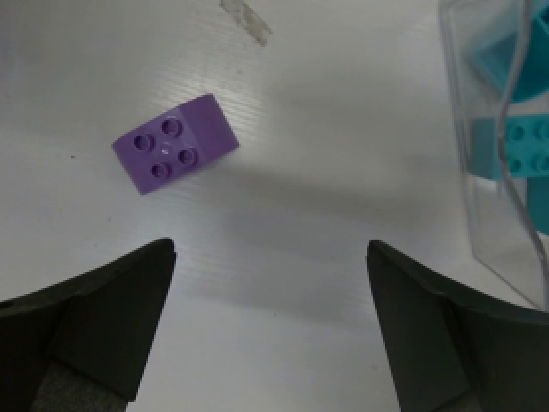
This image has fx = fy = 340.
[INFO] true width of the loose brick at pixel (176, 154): 3.1 cm
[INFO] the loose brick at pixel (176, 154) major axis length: 5.9 cm
